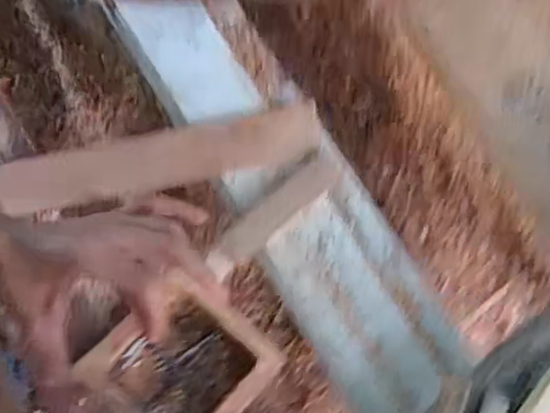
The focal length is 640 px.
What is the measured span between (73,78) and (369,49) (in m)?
0.539

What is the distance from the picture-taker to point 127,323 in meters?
0.394

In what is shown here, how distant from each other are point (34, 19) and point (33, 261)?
0.971 metres

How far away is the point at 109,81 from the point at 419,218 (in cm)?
59.8

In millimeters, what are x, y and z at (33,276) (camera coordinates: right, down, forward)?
(-152, 44, 389)

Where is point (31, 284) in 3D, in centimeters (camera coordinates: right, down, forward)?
(-15.3, 4.9, 38.8)

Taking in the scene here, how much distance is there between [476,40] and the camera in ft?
2.551

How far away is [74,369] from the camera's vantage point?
38.9 cm

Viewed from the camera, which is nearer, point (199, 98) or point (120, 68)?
point (199, 98)

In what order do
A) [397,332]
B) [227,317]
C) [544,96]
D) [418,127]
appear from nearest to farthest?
[227,317] < [397,332] < [544,96] < [418,127]

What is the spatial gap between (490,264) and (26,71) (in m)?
0.933

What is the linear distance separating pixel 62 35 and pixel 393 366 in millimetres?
881

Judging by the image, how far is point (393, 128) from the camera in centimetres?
116.4

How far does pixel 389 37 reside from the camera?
1.151m

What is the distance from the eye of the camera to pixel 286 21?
1.237 m

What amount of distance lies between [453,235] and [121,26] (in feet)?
2.194

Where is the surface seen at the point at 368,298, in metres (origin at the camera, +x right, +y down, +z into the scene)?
(0.099, 0.100, 0.688)

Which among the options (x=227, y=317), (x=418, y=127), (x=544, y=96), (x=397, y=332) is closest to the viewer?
(x=227, y=317)

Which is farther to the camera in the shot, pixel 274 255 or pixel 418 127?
pixel 418 127

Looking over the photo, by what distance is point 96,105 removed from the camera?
113.6 cm

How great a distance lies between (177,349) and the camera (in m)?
0.414

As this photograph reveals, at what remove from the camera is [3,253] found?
1.298 ft

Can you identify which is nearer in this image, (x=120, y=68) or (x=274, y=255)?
(x=274, y=255)
